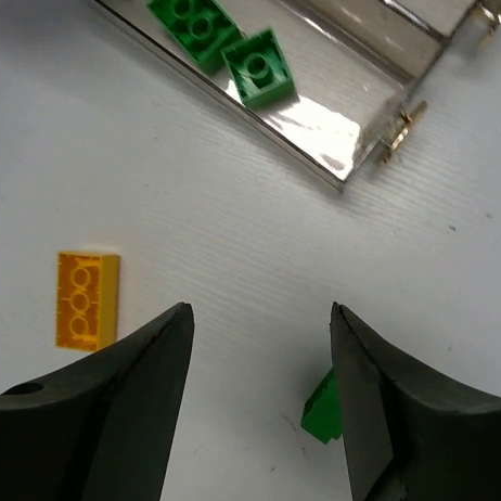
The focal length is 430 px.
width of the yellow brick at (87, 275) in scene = 3.7 centimeters
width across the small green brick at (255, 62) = 3.1 centimeters
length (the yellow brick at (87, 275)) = 6.3 centimeters
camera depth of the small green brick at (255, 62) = 24.4 centimeters
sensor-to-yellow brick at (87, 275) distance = 27.7 centimeters
